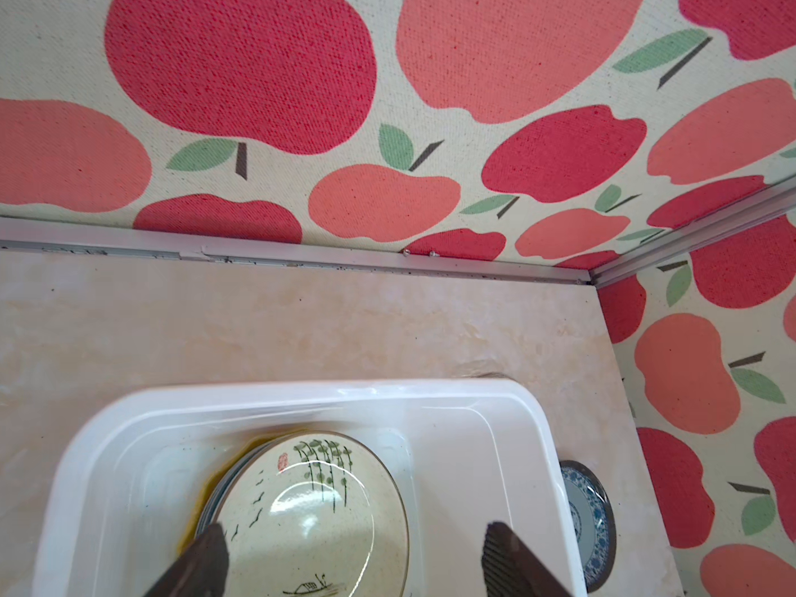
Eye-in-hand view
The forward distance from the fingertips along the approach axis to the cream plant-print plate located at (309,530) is 16 cm.
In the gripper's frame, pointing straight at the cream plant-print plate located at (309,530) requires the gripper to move down.
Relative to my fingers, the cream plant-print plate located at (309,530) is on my left.
